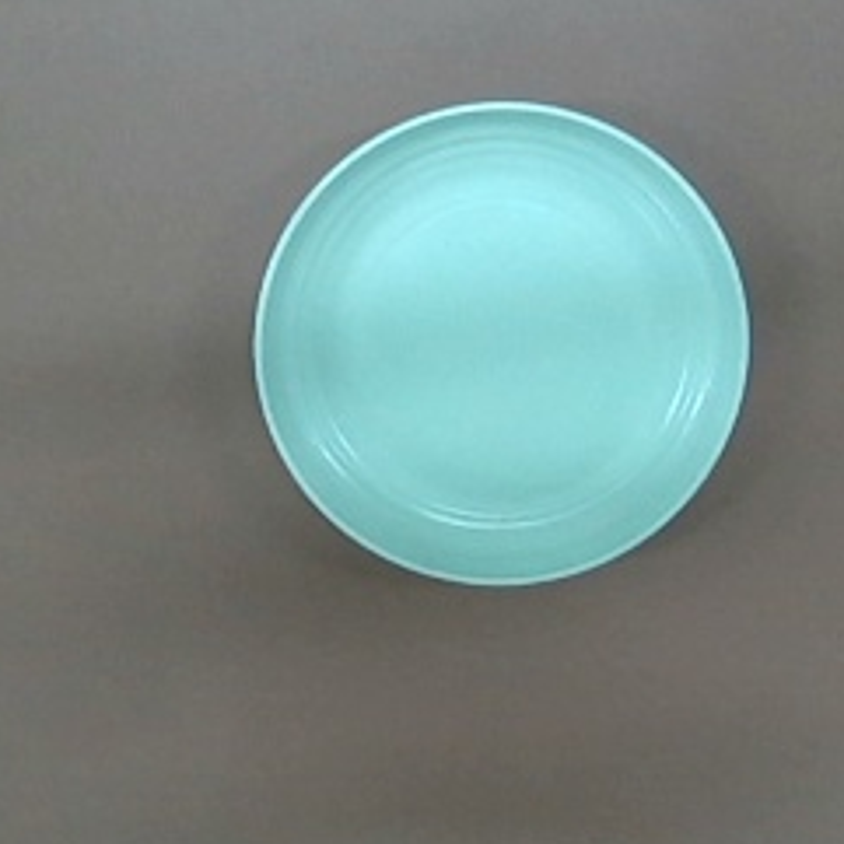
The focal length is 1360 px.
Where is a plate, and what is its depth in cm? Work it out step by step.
Location: (499, 313)
Endpoints: (257, 343), (747, 343)
Size in the image = 747 - 257 = 490 px
Physical size ≈ 19.7 cm
Depth = focal length * physical size / size in the image = 1360 * 19.7 / 490 = 54.7 cm
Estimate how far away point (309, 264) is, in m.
0.55
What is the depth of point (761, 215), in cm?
56.1
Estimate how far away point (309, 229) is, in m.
0.54
